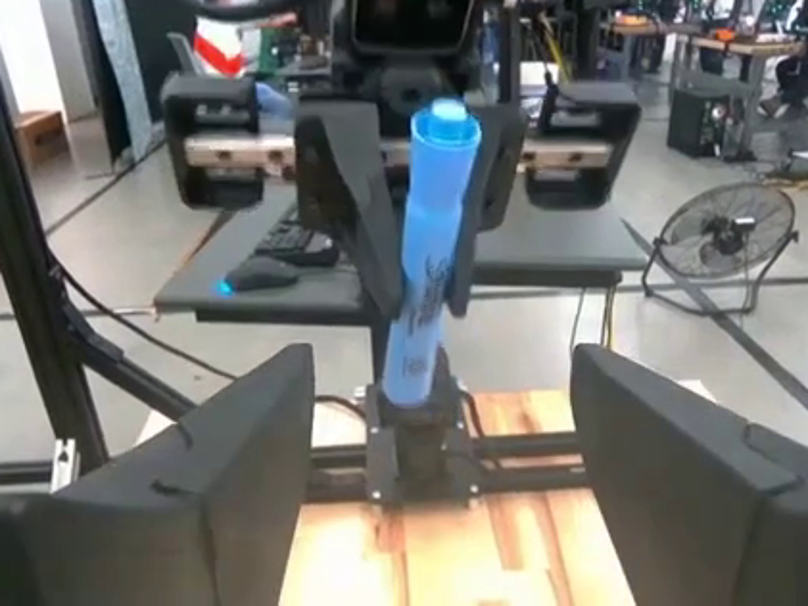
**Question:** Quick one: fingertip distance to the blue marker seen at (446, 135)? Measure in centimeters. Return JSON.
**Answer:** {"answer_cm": 8.0}

